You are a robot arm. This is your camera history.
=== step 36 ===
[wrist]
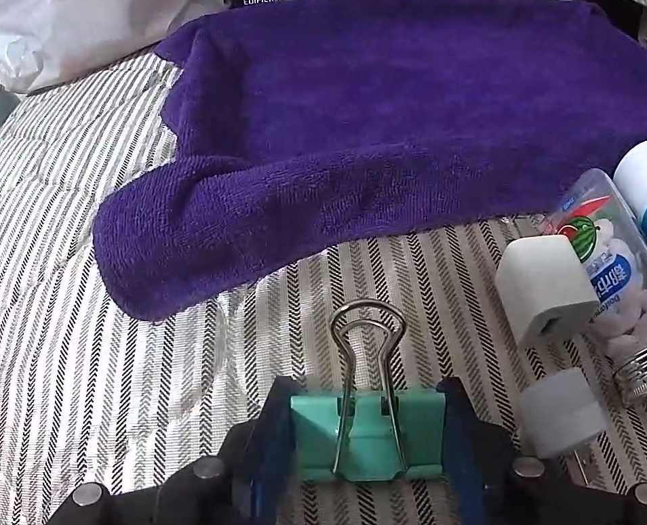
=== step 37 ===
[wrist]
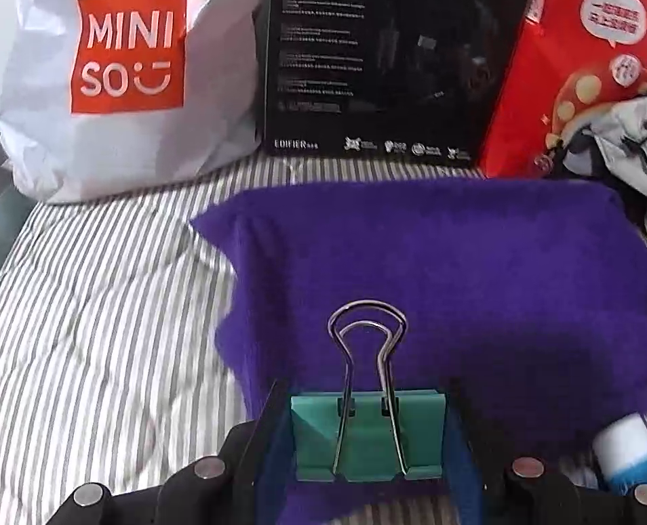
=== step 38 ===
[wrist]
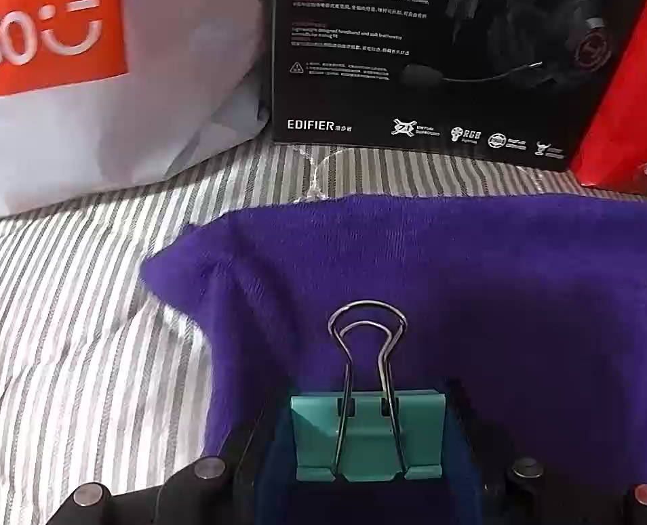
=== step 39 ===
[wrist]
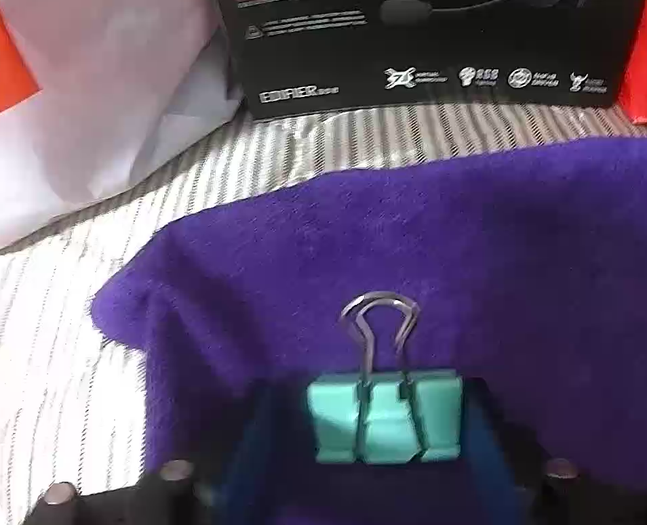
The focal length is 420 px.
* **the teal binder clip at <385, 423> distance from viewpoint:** 10.6 cm.
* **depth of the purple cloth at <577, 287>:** 12.9 cm.
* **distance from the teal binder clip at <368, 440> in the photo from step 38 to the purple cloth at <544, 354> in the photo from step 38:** 10.7 cm.
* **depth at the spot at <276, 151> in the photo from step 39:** 20.3 cm.
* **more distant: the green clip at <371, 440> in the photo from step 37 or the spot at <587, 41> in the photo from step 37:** The spot at <587, 41> in the photo from step 37.
